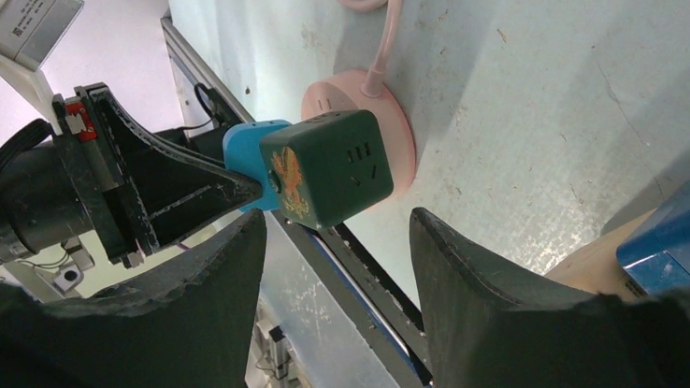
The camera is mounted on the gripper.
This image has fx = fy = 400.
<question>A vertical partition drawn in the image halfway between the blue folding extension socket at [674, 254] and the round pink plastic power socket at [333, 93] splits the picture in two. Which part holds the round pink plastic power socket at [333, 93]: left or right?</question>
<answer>left</answer>
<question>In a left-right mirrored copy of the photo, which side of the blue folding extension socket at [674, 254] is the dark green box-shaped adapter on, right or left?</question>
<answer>right</answer>
